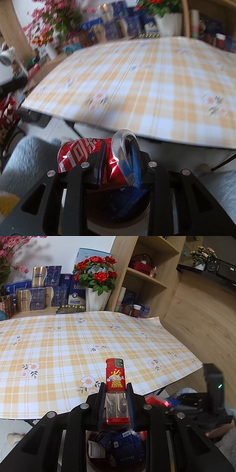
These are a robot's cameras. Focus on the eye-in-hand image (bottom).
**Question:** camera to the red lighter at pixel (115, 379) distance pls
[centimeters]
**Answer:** 12 cm

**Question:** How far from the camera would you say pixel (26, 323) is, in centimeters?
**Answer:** 40 cm

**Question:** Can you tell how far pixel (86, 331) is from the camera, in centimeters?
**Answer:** 48 cm

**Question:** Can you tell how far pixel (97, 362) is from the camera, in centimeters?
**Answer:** 35 cm

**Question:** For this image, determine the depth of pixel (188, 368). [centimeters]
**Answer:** 50 cm

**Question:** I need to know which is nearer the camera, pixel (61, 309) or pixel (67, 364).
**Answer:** pixel (67, 364)

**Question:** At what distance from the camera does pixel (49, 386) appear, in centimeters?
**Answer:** 23 cm

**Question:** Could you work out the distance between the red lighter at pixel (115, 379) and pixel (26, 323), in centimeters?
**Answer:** 56 cm

